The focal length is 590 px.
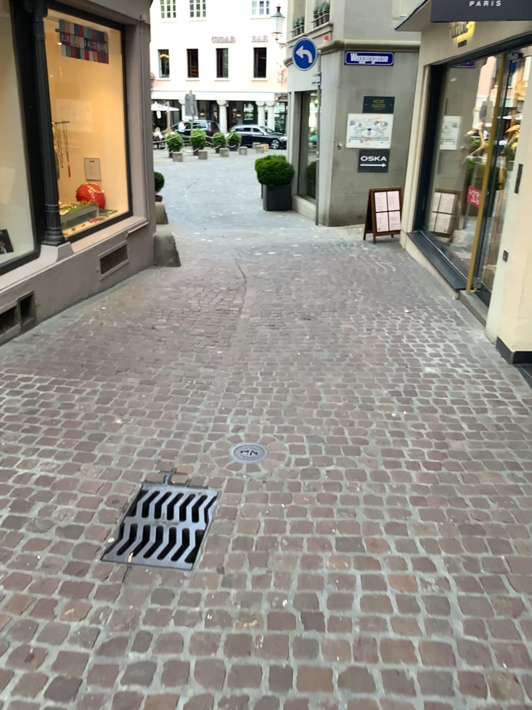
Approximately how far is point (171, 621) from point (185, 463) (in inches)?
41.8

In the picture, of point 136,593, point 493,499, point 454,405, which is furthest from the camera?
point 454,405

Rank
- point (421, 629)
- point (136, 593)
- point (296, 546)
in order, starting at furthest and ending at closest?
point (296, 546), point (136, 593), point (421, 629)

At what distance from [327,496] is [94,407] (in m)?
1.56

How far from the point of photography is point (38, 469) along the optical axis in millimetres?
2840

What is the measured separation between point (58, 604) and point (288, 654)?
2.64 ft

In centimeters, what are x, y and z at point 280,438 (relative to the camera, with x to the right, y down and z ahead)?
(8, 49, 323)

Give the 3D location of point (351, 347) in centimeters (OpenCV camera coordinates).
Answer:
(68, 0, 468)

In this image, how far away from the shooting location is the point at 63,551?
7.56 feet

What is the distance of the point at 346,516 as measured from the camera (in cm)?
254

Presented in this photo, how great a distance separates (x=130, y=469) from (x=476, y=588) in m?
1.64

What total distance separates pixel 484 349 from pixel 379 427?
5.63 feet

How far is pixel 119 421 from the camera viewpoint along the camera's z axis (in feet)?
11.0

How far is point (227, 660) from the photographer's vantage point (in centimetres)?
183

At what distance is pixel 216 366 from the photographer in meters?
4.25

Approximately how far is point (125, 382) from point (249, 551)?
1871 mm

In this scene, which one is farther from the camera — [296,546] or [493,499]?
[493,499]

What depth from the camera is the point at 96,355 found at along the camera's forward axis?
437cm

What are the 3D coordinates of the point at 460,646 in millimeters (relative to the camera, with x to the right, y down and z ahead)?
(613, 939, 1869)

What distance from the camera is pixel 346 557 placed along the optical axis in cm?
228

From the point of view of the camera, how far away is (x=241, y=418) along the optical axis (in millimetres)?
3461

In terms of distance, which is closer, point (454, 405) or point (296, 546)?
point (296, 546)
